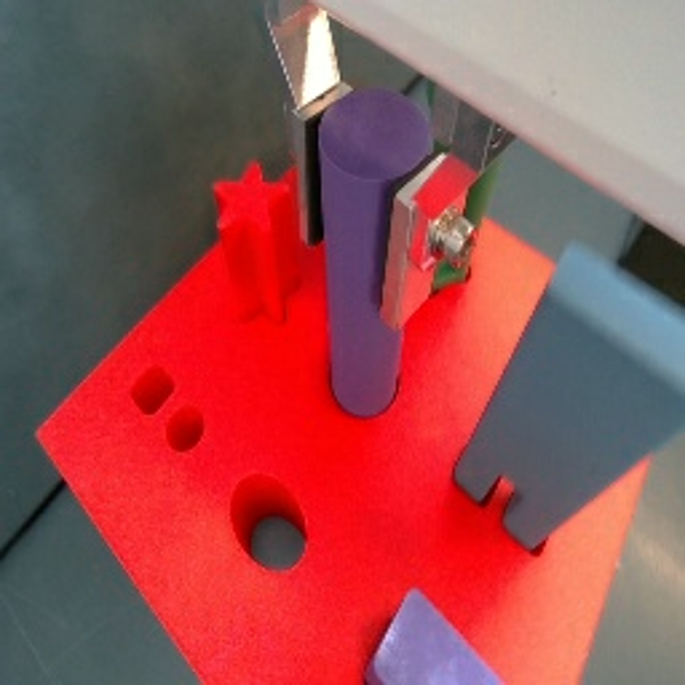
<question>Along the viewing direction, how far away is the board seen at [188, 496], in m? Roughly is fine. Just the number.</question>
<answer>0.18</answer>
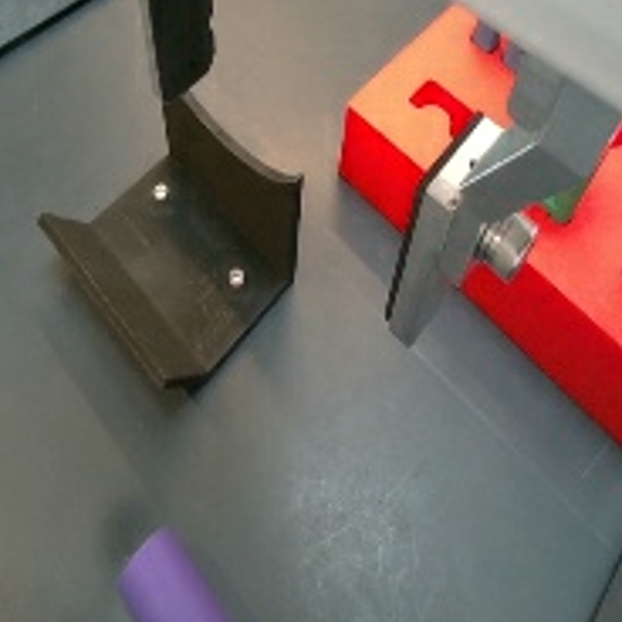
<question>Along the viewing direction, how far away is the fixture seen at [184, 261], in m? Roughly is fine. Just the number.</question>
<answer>0.33</answer>
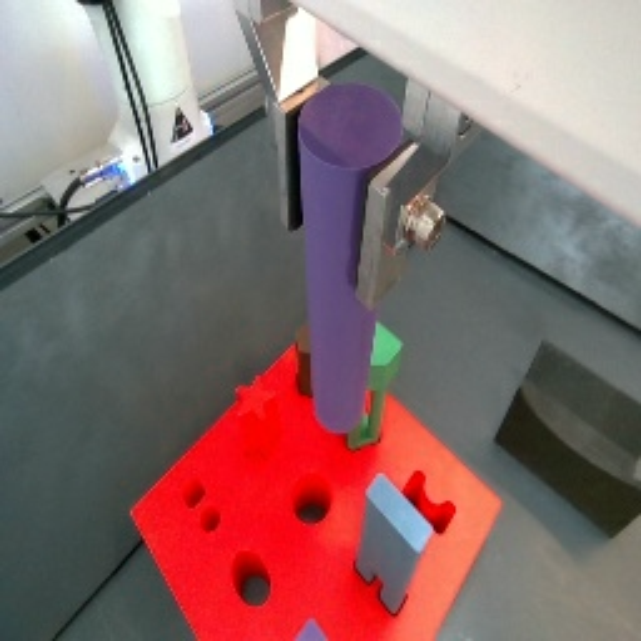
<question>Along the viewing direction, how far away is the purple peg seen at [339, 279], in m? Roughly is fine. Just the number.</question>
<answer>0.15</answer>
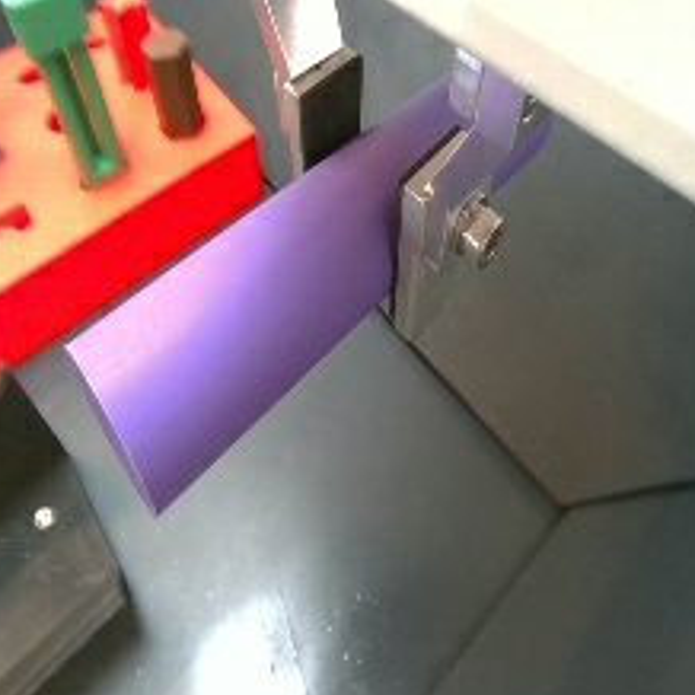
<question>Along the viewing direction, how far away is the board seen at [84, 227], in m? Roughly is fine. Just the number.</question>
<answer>0.34</answer>
